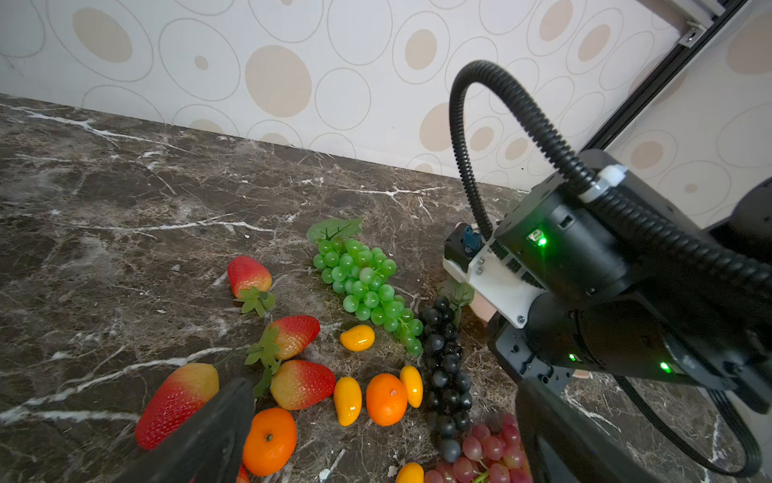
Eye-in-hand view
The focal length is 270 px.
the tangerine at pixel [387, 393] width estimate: 40 mm
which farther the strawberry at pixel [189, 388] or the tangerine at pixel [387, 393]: The tangerine
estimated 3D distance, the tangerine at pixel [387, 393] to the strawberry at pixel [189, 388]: 170 mm
